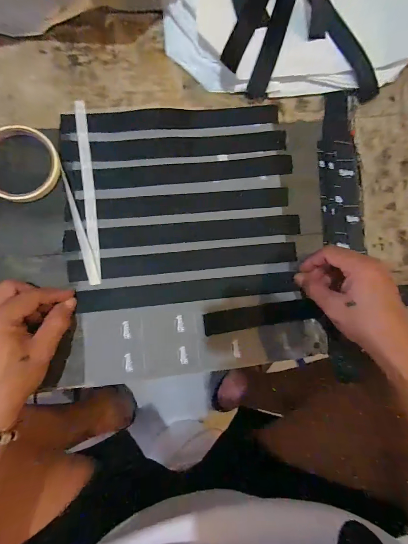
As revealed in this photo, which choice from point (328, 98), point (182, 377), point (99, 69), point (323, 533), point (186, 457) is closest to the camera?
point (323, 533)

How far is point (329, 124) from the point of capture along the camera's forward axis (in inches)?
15.27

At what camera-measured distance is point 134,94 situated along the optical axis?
352 millimetres

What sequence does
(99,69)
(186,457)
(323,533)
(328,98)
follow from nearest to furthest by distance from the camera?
(323,533) → (99,69) → (328,98) → (186,457)

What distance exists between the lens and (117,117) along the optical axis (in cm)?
35.0

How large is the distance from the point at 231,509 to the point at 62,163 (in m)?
0.423

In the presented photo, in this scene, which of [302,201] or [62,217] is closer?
[62,217]

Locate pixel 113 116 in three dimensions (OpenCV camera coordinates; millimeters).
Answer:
(-113, -193, 348)

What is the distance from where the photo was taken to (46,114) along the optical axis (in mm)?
336

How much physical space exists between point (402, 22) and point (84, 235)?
0.545 m

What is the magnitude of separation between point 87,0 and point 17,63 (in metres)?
0.119

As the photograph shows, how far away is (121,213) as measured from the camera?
35.0cm

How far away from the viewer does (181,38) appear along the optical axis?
35.4 cm

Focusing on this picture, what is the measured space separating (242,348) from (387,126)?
0.354 m

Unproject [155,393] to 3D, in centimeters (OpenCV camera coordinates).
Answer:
(-11.1, 27.6, 65.9)

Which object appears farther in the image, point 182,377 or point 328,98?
point 182,377

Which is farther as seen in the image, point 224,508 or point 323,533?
point 224,508

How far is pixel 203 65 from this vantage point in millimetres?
362

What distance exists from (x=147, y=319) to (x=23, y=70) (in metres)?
0.334

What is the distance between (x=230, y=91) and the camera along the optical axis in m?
0.371

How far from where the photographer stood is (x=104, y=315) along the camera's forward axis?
12.90 inches

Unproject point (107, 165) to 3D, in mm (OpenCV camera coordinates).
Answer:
(-120, -133, 350)

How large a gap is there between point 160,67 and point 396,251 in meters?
0.387
